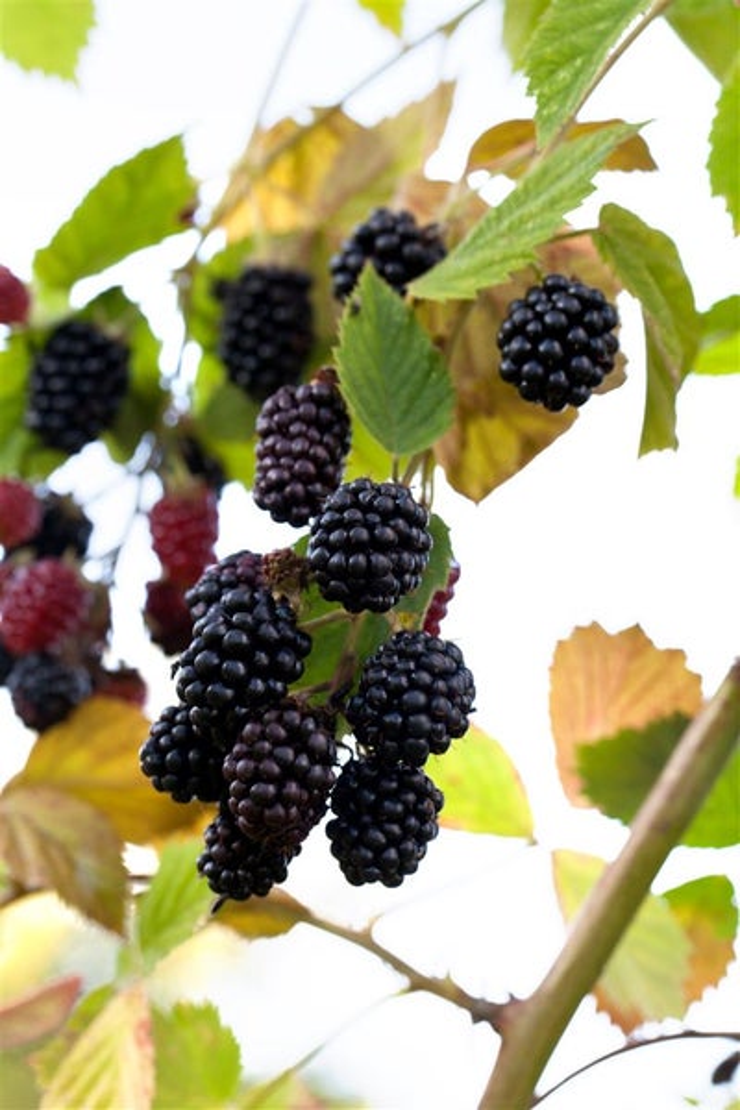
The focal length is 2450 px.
Okay, and how long is the ripe black blackberry seen at column 239, row 661?
A. 2 inches
B. 3 inches
C. 1 inch
C. 1 inch
Okay, and how long is the blackberry seen at column 300, row 448? No need to be exact.
1 inch
Figure out whether the ripe black blackberry seen at column 239, row 661 or the autumn-colored leaf seen at column 104, row 768 is nearer the camera.
A. the autumn-colored leaf
B. the ripe black blackberry
B. the ripe black blackberry
